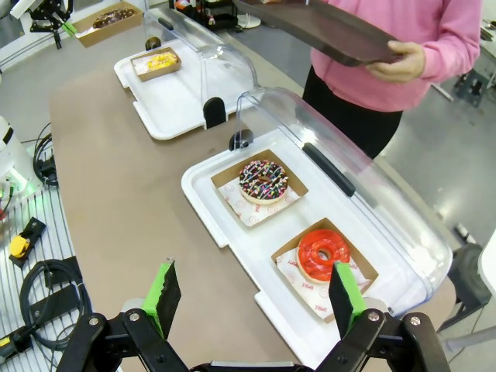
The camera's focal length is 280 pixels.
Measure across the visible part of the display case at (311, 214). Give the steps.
Physical size: about 26.4 cm
Edge pixels: (242, 266), (376, 166)
Size in the image = sqrt((376 - 242)^2 + (266 - 166)^2) = 167 px
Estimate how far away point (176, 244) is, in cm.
49.0
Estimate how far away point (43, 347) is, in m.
0.460
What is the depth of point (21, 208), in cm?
67.5
